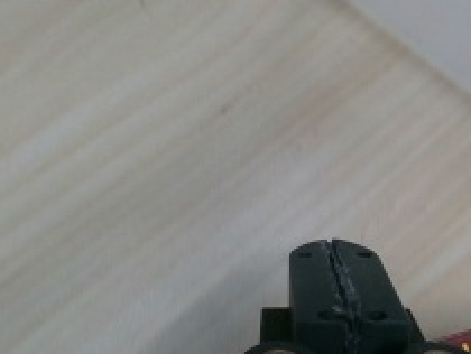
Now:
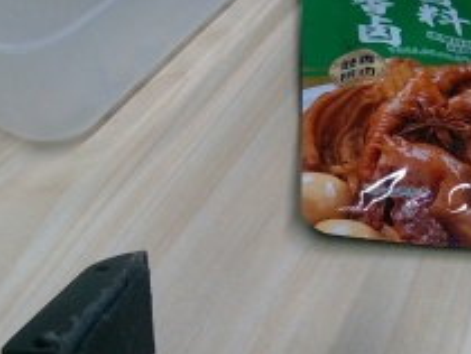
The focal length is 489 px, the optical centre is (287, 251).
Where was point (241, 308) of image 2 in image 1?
out of view
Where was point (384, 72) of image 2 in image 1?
out of view
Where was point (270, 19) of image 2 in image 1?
out of view
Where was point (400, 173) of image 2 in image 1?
out of view
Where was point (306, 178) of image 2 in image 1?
out of view
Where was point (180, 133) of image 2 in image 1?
out of view
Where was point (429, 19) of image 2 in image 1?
out of view
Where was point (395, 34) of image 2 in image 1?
out of view
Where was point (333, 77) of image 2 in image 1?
out of view
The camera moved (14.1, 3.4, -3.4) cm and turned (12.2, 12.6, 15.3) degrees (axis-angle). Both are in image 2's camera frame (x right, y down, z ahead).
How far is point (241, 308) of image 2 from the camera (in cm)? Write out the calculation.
In image 1: out of view, so can't triangulate
Depth ≈ 16.5 cm
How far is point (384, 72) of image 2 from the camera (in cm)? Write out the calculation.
In image 1: out of view, so can't triangulate
Depth ≈ 21.7 cm
